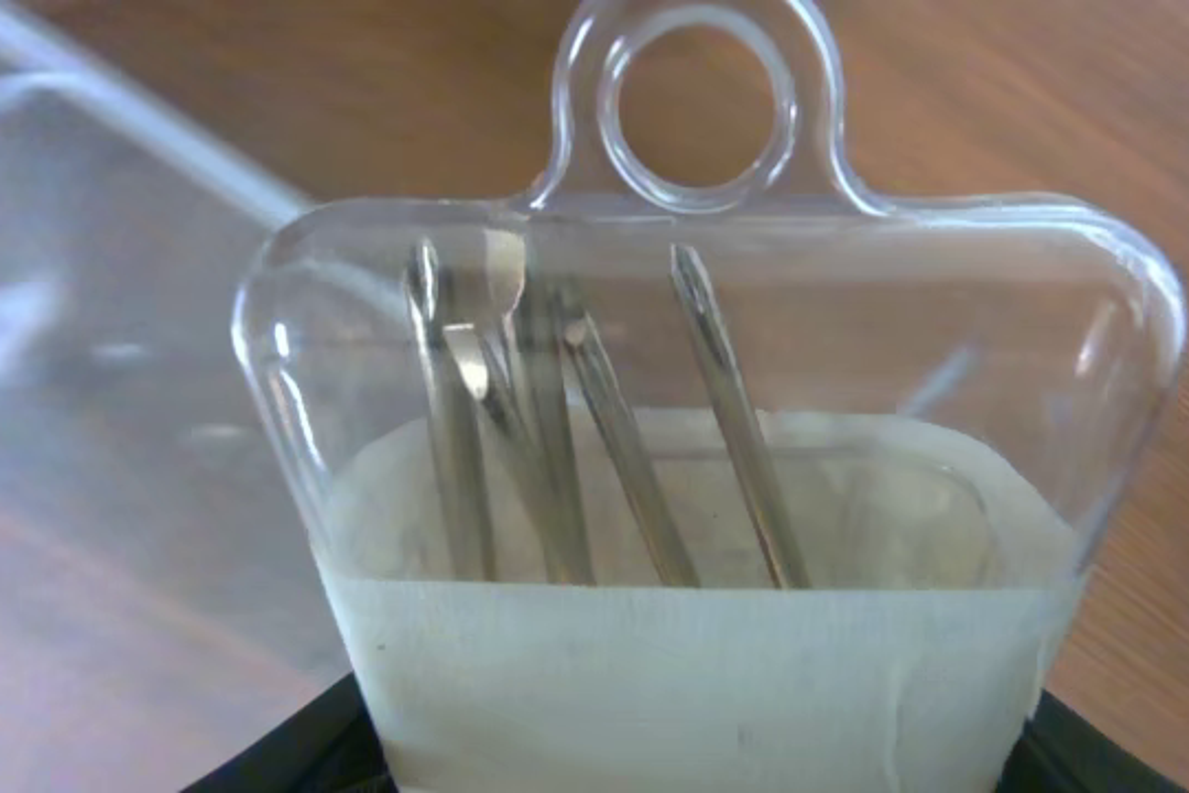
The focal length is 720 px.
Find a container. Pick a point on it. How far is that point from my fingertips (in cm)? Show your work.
Where the fingertips would meet: at (676, 656), depth ≈ 9.5 cm
Container: at (956, 327), depth ≈ 27.6 cm
Forward = object depth - fingertip depth = 27.6 - 9.5 = 18.1 cm
Right of the fingertips ≈ 10.8 cm
Down from the fingertips ≈ -6.1 cm
Total distance = sqrt(forward^2 + right^2 + down^2) = sqrt(18.1^2 + 10.8^2 + (-6.1)^2) = 21.9 cm
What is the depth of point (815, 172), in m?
0.265
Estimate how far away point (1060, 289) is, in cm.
27.7
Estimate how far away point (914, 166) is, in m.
0.267
